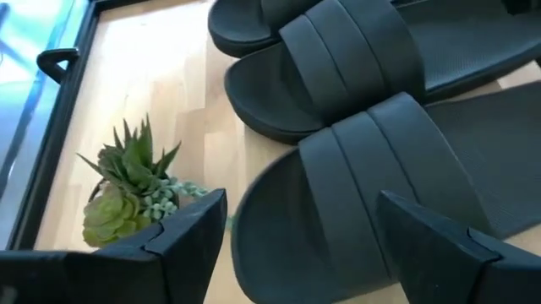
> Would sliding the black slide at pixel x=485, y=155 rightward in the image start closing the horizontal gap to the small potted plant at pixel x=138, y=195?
no
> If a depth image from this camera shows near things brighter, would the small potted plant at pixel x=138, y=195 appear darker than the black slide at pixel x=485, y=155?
yes
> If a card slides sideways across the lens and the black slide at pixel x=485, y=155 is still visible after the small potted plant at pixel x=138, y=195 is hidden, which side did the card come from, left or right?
left
